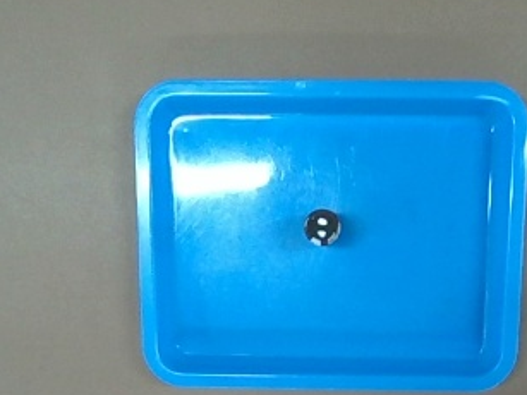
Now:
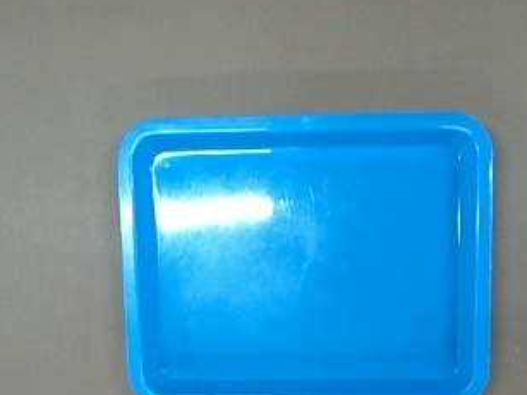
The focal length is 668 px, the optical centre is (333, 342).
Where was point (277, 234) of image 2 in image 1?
[300, 205]
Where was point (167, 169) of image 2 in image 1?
[185, 133]
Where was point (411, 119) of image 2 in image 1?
[446, 87]
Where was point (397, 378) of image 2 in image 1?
[421, 358]
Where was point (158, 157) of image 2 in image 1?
[177, 120]
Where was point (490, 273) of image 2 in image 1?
[522, 251]
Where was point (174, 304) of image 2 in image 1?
[190, 277]
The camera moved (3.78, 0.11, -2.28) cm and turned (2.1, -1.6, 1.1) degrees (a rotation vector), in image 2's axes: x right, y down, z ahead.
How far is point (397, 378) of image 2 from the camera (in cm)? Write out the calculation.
Same point in image 1: (421, 358)
Lens distortion: small
Corrected for the turn = (421, 358) rotated by (-2.1, 1.6, -1.1) degrees = (441, 381)
Shift in x = 441 - 397 = 44 px
Pixels from centre = 441 - 333 = 108 px
Depth = (focal length * move right - pixels from centre * move ahead) / shift = (668 * 3.78 - 108 * (-2.28)) / 44 = (2525.04 - (-246.24)) / 44 = 2771.28 / 44 = 63.0 cm
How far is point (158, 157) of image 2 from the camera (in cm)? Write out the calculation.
Same point in image 1: (177, 120)
Lens distortion: small
Corrected for the turn = (177, 120) rotated by (-2.1, 1.6, -1.1) degrees = (194, 151)
Shift in x = 194 - 158 = 36 px
Pixels from centre = 194 - 333 = -139 px
Depth = (focal length * move right - pixels from centre * move ahead) / shift = (668 * 3.78 - (-139) * (-2.28)) / 36 = (2525.04 - 316.92) / 36 = 2208.12 / 36 = 61.3 cm
